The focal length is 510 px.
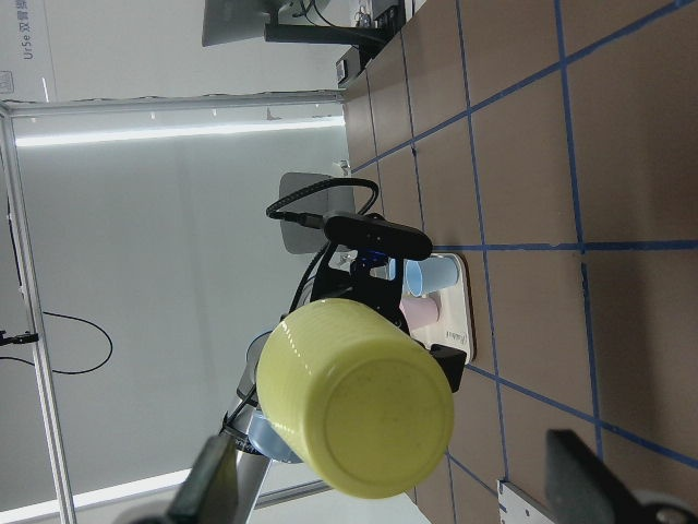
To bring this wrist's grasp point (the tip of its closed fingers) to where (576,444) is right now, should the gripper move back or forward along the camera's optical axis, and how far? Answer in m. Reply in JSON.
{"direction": "back", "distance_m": 0.027}

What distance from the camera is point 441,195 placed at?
1.028 m

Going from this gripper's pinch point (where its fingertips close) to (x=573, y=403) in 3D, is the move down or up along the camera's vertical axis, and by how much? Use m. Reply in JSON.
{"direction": "down", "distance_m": 0.145}

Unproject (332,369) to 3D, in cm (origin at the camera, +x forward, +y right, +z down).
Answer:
(21.8, -0.8, 4.6)

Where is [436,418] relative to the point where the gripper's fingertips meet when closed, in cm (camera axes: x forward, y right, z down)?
(6.5, 2.6, 1.2)

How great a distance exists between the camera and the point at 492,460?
38.02 inches

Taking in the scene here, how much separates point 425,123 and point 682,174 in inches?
23.51

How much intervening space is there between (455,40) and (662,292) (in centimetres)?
57.1

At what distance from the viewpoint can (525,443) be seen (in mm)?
854

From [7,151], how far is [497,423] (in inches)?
54.05

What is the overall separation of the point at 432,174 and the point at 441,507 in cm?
79.8

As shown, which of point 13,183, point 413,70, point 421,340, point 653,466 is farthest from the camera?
point 13,183

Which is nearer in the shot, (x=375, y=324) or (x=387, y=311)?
(x=375, y=324)

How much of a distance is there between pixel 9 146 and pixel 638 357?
1500mm

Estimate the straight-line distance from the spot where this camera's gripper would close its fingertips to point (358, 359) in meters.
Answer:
0.062

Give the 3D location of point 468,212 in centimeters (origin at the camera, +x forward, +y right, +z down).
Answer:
(93.3, 21.5, -9.1)

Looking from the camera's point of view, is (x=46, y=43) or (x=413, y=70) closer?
(x=413, y=70)

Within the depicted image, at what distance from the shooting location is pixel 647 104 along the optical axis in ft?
1.795

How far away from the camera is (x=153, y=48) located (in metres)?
2.249

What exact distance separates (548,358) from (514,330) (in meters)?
0.087

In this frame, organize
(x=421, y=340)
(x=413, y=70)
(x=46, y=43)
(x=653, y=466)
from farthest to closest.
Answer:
(x=46, y=43) > (x=421, y=340) > (x=413, y=70) > (x=653, y=466)

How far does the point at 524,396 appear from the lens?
2.754ft

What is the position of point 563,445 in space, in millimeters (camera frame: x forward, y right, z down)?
(135, 56, 49)

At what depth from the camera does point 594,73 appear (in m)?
0.610

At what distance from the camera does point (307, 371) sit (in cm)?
23.0

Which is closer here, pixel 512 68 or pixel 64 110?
pixel 512 68

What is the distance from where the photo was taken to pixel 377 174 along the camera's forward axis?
135.1 centimetres
